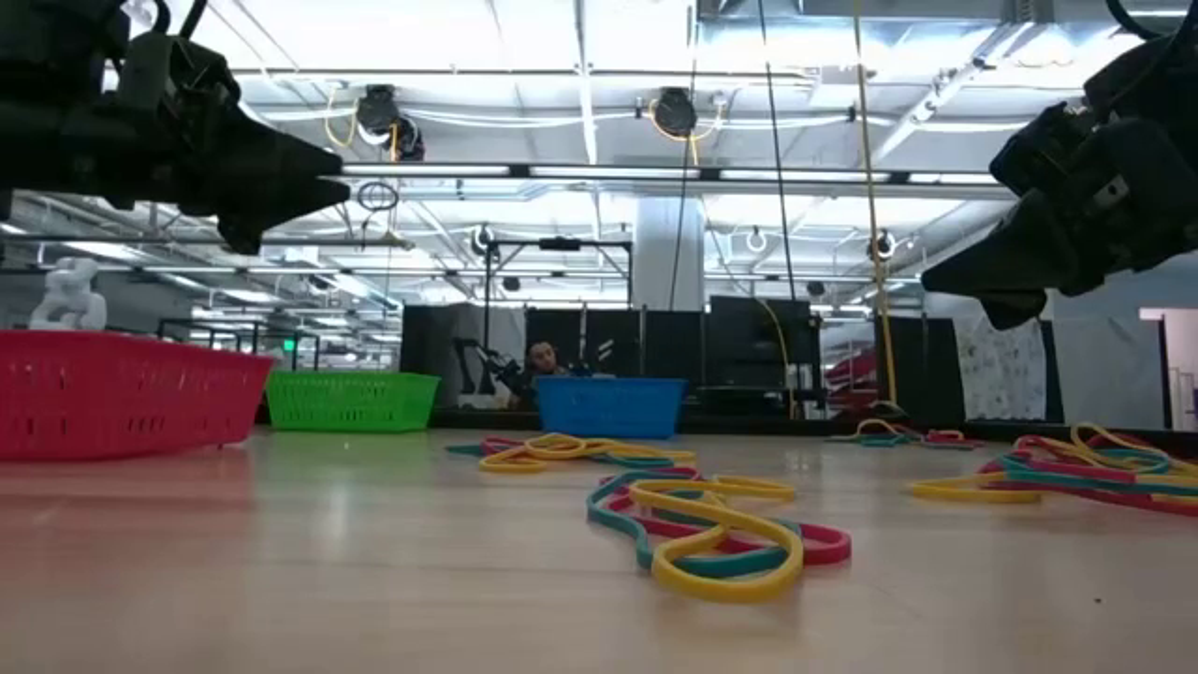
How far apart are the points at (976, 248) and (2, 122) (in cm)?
59.5
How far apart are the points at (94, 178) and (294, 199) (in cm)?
11.1
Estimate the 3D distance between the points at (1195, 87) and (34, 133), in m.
0.695
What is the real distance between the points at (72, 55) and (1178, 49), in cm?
68.1
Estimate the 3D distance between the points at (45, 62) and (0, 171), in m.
0.071
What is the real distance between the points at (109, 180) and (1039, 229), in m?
0.573
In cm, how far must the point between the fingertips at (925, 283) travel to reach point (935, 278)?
0.7
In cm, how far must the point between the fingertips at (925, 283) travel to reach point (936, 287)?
0.9
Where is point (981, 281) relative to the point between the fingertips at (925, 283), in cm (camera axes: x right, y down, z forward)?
2.6, 0.0, -1.8
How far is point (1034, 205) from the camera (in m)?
0.369
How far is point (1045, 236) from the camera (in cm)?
36.8
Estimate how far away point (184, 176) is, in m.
0.404
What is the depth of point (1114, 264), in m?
0.362
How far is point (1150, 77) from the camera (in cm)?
37.9
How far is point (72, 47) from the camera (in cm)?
38.2
